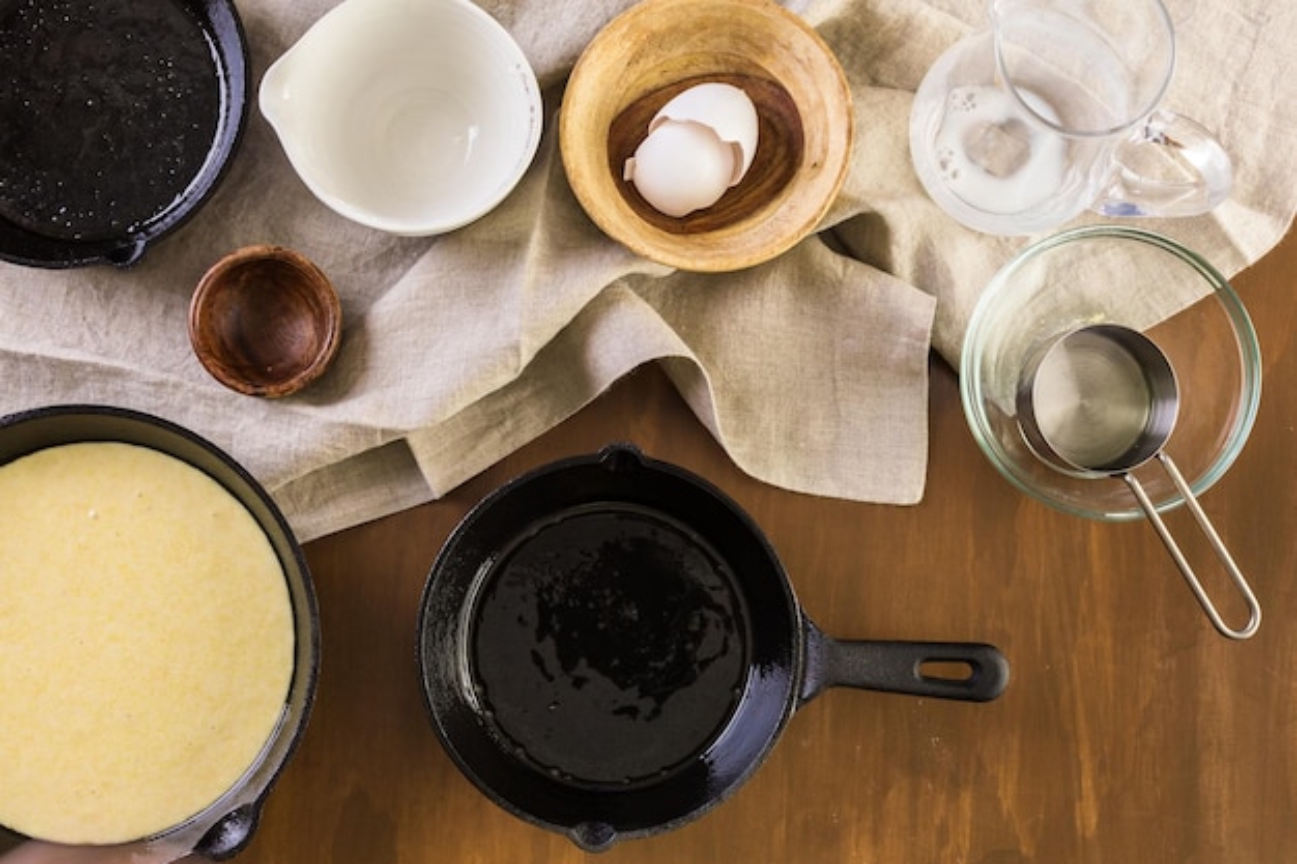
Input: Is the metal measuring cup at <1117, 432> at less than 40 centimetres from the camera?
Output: No
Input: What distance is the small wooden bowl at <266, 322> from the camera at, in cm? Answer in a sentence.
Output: From the lens, the small wooden bowl at <266, 322> is about 85.9 centimetres away.
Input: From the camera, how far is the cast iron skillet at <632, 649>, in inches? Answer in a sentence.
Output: In this image, the depth of the cast iron skillet at <632, 649> is roughly 34.6 inches.
